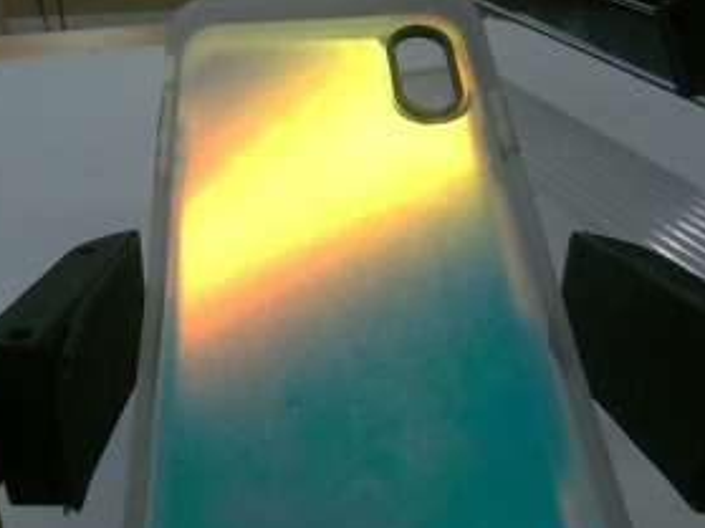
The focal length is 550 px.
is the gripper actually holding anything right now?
it doesn't look like it, the fingers are open on both sides of the phone case.
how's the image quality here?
it's a bit soft and grainy, with dim surroundings and a bright yellow glare across the middle.
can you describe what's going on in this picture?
a phone case with a frosted, see-through border lies on a pale surface, its back shimmering from yellow and orange to teal. two black gripper fingers sit on either side of it. there's a ridged, shiny patch off to the right and something dark in the top right corner.
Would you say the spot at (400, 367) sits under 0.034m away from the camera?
No.
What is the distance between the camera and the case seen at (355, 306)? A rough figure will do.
It's 0.08m away.
